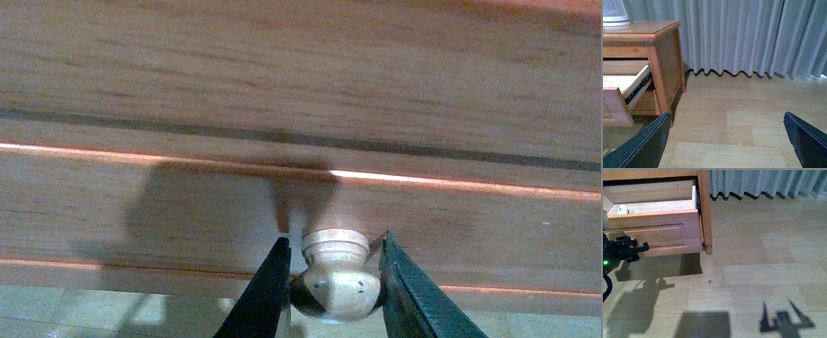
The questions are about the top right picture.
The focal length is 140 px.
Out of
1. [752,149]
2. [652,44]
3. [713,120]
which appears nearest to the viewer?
[652,44]

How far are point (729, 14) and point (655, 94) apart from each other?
74.6 cm

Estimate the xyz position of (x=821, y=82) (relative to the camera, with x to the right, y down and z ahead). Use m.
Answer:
(0.936, -0.028, 1.214)

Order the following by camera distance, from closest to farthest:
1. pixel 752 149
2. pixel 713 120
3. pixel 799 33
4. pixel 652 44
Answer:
pixel 652 44 < pixel 752 149 < pixel 713 120 < pixel 799 33

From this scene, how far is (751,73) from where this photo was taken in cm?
124.1

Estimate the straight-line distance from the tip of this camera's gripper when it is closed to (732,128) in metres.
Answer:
0.715

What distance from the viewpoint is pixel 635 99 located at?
0.459m

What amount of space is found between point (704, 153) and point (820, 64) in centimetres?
114.3

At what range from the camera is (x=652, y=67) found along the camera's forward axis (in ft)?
1.853

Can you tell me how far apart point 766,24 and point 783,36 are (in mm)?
174

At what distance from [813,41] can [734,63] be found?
0.618m

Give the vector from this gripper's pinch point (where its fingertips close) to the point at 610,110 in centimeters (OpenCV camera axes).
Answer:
(-30.2, 4.8, 28.6)

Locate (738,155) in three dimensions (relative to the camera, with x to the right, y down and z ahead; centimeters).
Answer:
(10.8, 32.0, 63.8)

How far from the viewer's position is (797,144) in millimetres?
87

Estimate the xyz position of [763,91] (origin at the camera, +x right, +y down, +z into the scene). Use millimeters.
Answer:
(382, 46, 1091)

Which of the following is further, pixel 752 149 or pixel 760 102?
pixel 760 102

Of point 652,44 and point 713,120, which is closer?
point 652,44

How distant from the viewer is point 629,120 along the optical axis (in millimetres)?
414

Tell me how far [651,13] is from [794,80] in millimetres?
1276

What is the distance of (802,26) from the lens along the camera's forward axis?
1012mm

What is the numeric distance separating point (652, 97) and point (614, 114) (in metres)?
0.245

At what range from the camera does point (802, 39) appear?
1053 mm

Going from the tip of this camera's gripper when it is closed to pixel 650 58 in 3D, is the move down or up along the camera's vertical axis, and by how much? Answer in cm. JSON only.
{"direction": "up", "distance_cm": 13.0}

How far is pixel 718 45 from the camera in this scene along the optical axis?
1.087 meters

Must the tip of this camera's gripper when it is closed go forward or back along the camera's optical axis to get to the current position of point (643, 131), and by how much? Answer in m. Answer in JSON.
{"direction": "back", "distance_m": 0.023}

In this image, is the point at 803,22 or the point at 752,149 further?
the point at 803,22

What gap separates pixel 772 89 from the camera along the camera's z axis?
3.660ft
